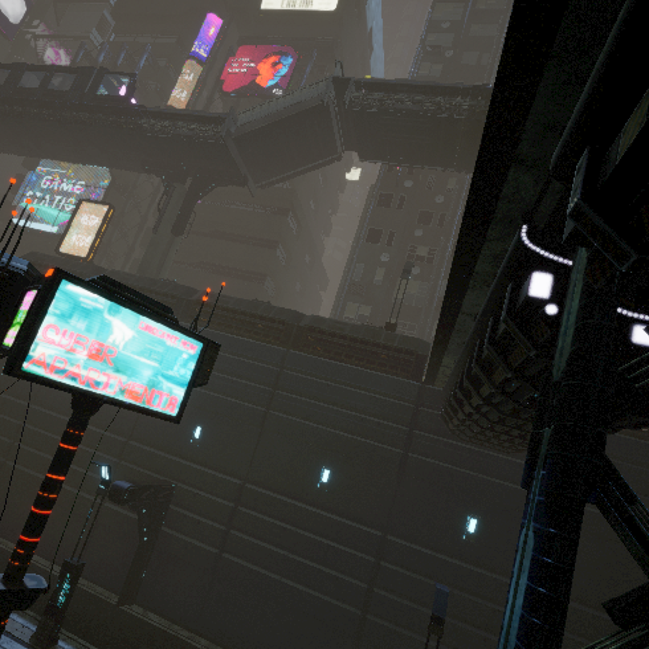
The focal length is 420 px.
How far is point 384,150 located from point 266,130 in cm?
713

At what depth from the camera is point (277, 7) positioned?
41.9m

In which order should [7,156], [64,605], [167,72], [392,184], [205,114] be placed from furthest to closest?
[7,156]
[167,72]
[392,184]
[205,114]
[64,605]

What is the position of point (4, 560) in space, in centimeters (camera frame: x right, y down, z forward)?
(-1317, 975, 1609)

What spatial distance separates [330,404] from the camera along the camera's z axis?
1782cm

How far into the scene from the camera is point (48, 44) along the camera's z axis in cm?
5557

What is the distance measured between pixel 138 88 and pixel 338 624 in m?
47.0

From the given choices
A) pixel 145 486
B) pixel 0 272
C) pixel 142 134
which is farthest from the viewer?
pixel 142 134

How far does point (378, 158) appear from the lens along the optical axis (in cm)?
2739

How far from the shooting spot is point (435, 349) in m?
13.2

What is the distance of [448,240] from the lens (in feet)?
98.8

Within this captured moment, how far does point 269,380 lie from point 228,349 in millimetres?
2559

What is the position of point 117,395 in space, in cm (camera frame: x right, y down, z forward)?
(-311, 108, 613)

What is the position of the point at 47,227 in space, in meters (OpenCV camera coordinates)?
(-25.32, -8.75, 37.99)

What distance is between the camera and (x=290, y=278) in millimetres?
38115

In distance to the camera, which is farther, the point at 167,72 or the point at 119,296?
the point at 167,72

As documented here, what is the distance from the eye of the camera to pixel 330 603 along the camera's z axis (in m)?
15.0

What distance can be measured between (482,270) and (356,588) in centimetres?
1297

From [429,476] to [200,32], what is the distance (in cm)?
4748

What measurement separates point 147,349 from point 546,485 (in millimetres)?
5549

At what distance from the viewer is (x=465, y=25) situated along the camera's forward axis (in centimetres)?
3815

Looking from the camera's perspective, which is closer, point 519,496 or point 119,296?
point 119,296

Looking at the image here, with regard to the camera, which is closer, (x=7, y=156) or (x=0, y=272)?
(x=0, y=272)
